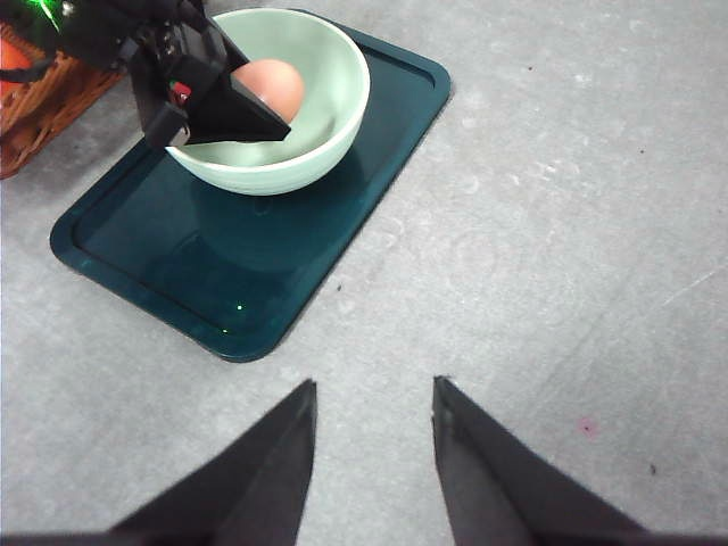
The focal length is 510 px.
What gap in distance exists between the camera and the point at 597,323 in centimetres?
30.7

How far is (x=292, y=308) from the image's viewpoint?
297mm

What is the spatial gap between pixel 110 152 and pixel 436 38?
0.26 meters

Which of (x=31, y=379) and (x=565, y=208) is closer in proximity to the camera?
(x=31, y=379)

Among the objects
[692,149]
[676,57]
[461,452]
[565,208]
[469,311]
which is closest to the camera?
[461,452]

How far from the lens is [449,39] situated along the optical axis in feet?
1.38

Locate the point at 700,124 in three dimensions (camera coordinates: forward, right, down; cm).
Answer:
(38.2, 24.1, -10.9)

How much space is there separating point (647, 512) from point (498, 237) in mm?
171

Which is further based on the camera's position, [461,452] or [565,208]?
[565,208]

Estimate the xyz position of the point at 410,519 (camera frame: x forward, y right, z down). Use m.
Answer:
(0.256, 0.018, 0.123)

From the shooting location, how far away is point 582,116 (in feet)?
1.26

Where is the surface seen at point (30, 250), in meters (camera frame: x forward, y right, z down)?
(0.320, -0.213, -0.013)

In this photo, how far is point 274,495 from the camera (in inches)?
3.35

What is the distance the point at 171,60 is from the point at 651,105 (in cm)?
33.9

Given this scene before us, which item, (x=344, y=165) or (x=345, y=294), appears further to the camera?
(x=344, y=165)

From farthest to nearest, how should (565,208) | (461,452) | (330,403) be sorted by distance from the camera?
(565,208) > (330,403) > (461,452)

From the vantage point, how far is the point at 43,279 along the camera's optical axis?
1.023 ft

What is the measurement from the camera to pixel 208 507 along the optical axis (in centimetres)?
7.2

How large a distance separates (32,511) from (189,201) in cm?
19.0

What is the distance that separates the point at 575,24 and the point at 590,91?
0.252ft

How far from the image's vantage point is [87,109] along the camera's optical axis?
1.226 ft

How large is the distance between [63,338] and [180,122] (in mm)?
148

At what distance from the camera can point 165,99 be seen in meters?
0.24
